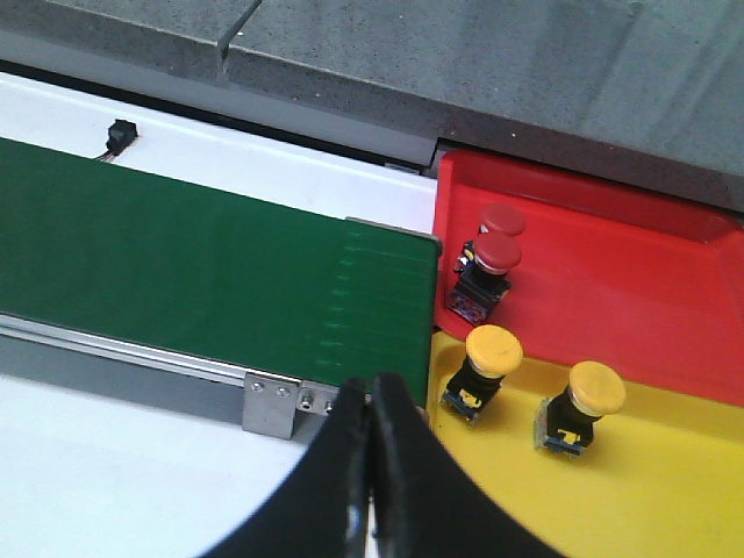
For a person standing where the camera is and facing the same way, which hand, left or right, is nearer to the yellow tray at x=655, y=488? right
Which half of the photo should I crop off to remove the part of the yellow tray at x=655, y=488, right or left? right
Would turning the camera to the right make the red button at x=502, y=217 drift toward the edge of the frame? no
